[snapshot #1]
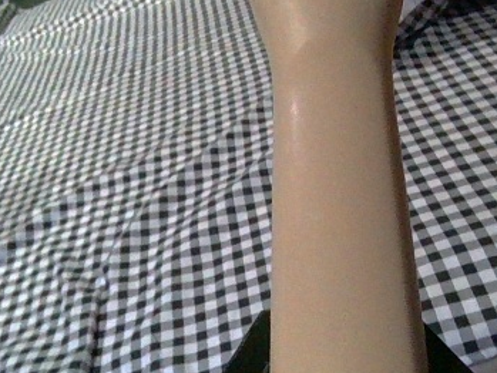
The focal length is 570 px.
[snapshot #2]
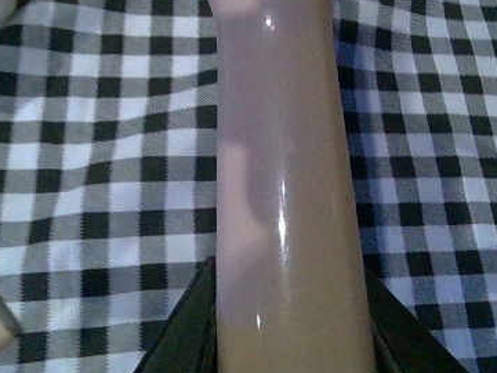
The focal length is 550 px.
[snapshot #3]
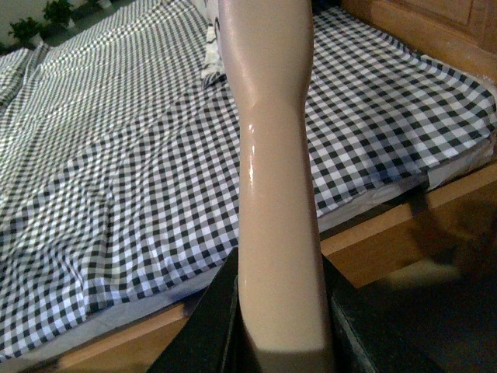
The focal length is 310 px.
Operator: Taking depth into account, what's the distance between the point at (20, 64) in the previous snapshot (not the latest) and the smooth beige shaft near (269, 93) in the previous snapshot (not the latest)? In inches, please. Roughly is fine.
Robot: Around 6 in
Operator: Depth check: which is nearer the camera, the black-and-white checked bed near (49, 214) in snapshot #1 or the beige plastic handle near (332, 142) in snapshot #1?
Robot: The beige plastic handle
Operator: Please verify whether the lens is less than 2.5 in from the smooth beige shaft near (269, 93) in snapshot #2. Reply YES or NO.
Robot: NO
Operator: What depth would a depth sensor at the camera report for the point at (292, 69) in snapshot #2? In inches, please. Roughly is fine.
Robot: Around 4 in
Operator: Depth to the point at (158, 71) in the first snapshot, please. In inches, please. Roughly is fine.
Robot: Around 38 in
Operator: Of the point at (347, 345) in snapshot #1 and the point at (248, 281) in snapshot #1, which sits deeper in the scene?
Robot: The point at (248, 281) in snapshot #1
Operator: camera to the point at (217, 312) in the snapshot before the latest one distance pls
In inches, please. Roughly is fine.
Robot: Around 3 in
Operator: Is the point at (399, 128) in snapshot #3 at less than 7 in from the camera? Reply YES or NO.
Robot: NO
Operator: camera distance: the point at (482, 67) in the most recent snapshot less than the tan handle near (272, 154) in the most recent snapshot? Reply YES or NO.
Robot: NO
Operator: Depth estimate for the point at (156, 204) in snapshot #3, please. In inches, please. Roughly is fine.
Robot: Around 19 in
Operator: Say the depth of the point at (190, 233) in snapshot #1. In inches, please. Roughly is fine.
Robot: Around 23 in
